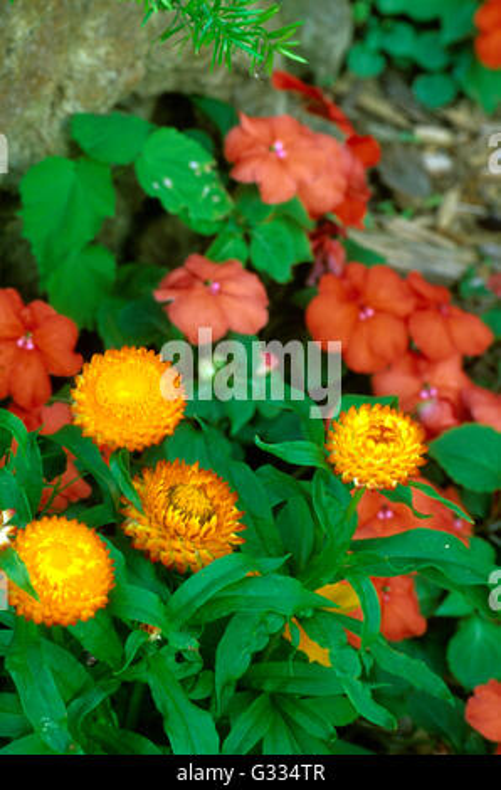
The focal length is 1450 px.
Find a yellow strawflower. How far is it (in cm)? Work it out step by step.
Position in the image: (128, 399)
Endpoints: (73, 404), (184, 395)
Size in the image = √((184 − 73)² + (404 − 395)²) = 111 px
Physical size ≈ 4.1 cm
Distance = focal length × physical size ÷ size in the image = 1450 × 4.1 ÷ 111 = 53.6 cm
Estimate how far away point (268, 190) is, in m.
0.79
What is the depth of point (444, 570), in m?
0.58
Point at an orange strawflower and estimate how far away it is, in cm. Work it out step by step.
Position in the image: (184, 516)
Endpoints: (133, 483), (242, 542)
Size in the image = √((242 − 133)² + (542 − 483)²) = 124 px
Physical size ≈ 4.7 cm
Distance = focal length × physical size ÷ size in the image = 1450 × 4.7 ÷ 124 = 55.0 cm
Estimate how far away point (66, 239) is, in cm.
78.9
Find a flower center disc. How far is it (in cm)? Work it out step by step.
Position in the image: (121, 389)
Endpoints: (96, 392), (148, 385)
Size in the image = √((148 − 96)² + (392 − 385)²) = 52 px
Physical size ≈ 1.9 cm
Distance = focal length × physical size ÷ size in the image = 1450 × 1.9 ÷ 52 = 53.0 cm
